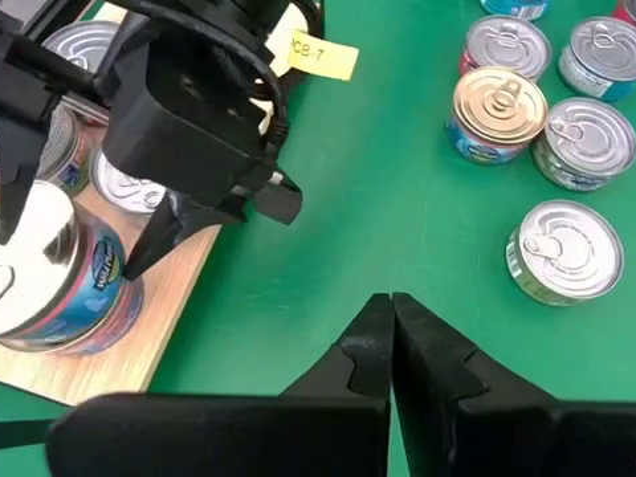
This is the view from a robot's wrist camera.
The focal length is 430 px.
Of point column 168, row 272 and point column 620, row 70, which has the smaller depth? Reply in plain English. Pretty sure it's point column 168, row 272.
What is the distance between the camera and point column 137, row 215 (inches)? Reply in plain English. Depth: 12.5 in.
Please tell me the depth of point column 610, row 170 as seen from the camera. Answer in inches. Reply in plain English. 14.4 in.
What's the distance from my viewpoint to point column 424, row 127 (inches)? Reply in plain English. Approximately 16.5 in.
